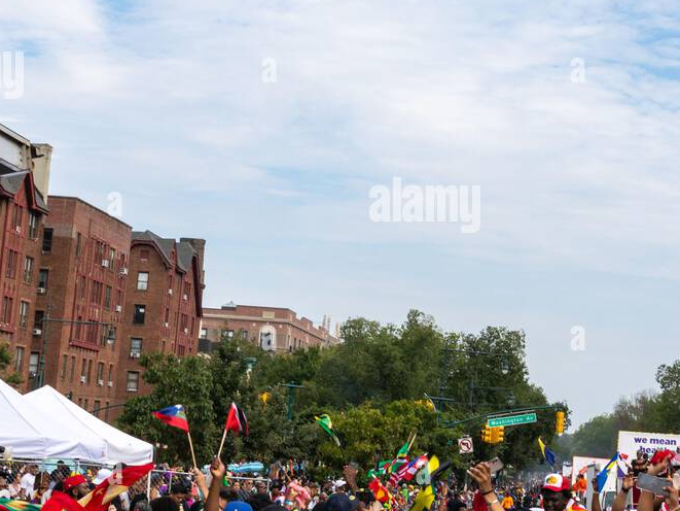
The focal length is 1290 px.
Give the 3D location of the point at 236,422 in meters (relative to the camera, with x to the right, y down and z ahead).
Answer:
(-1.18, 1.92, 14.91)

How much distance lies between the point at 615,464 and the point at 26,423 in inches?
371

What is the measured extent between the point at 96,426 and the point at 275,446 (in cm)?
3395

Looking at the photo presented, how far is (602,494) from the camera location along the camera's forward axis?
676 inches

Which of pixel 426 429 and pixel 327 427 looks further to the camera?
pixel 426 429

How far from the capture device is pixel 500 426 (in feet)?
97.0

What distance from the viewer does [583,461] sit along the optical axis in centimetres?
3177

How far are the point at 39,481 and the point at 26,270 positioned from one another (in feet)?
182

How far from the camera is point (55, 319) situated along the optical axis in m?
79.4

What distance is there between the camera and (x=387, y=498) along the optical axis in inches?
651

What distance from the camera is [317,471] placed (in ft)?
177

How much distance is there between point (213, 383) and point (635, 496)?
44.4 metres

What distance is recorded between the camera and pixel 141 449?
2283 centimetres

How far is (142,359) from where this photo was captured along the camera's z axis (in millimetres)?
57705

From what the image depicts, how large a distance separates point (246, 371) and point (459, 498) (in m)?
38.5

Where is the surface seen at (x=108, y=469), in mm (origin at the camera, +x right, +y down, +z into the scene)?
(-4623, 4279, 26243)

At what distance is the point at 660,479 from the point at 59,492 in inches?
145

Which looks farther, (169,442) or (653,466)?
(169,442)

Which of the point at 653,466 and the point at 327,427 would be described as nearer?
the point at 653,466

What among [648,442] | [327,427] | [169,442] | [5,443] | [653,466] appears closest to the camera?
[653,466]

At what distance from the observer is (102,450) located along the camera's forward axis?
22066mm

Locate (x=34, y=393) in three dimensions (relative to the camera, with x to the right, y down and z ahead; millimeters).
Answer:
(-5264, 2374, 22712)

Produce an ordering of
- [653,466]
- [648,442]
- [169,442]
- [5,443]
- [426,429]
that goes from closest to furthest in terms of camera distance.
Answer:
[653,466] < [5,443] < [648,442] < [169,442] < [426,429]
